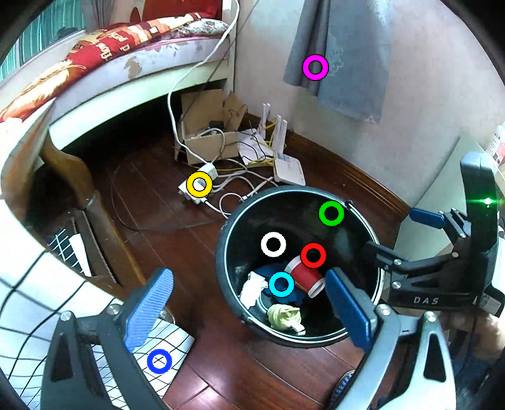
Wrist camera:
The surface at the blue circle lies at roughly 25 cm from the camera.
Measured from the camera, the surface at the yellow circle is 57 cm away.
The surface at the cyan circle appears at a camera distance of 42 cm.
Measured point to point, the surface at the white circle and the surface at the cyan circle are 10 cm apart.
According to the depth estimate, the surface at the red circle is 40 cm from the camera.
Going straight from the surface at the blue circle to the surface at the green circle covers 42 cm.
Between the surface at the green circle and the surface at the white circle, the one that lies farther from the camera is the surface at the white circle.
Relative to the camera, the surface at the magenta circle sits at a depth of 38 cm.
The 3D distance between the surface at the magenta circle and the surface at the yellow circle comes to 49 cm.
